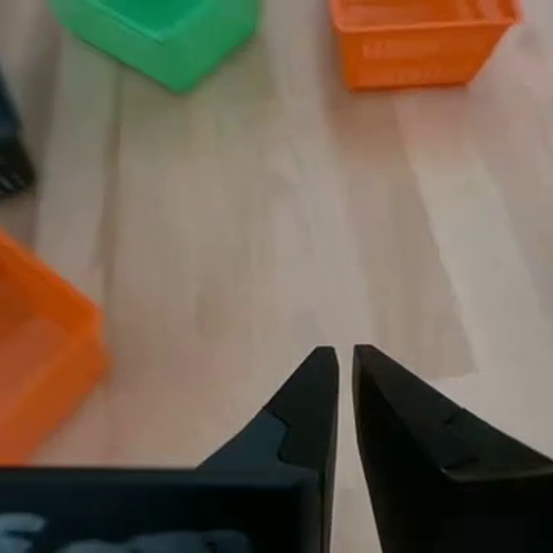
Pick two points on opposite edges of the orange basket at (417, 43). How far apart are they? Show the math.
Actual size ≈ 9.6 cm
Edge pixels: (340, 44), (496, 44)
Size in the image = 496 − 340 = 156 px
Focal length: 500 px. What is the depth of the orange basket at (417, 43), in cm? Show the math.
Depth = focal length × actual size ÷ size in the image = 500 × 9.6 ÷ 156 = 30.8 cm
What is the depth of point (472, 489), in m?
0.051
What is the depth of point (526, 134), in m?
0.320
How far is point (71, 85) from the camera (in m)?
0.351
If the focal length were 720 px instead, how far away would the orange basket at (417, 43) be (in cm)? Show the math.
Depth = focal length × actual size ÷ size in the image = 720 × 9.6 ÷ 156 = 44.3 cm
